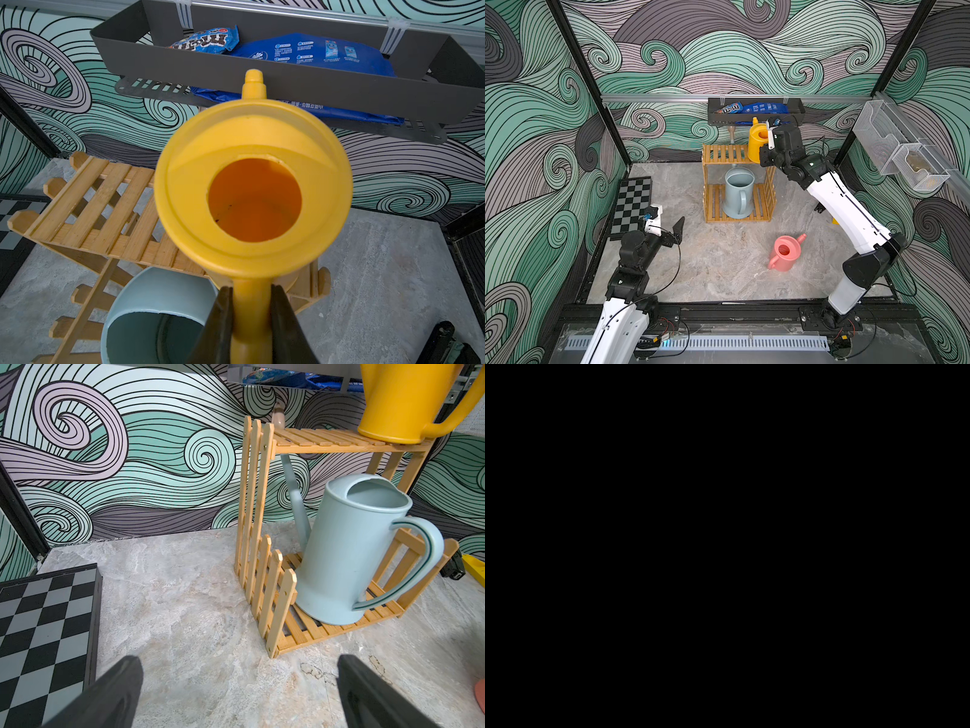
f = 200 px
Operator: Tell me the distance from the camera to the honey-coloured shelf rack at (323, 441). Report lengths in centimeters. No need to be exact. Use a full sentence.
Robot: Relative to the camera, the honey-coloured shelf rack at (323, 441) sits at a depth of 28 centimeters.
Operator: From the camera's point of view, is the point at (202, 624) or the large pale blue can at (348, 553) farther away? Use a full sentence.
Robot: Comparing the large pale blue can at (348, 553) with the point at (202, 624), the object at greater depth is the point at (202, 624).
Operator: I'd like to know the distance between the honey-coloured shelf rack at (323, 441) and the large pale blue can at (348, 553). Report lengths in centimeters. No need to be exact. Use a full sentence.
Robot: The honey-coloured shelf rack at (323, 441) and the large pale blue can at (348, 553) are 15 centimeters apart.
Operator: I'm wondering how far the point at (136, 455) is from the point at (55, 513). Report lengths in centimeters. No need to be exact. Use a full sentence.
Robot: Going straight from the point at (55, 513) to the point at (136, 455) covers 24 centimeters.
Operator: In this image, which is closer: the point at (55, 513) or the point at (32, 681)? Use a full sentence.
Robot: Of the point at (55, 513) and the point at (32, 681), the one in front from the camera's view is the point at (32, 681).
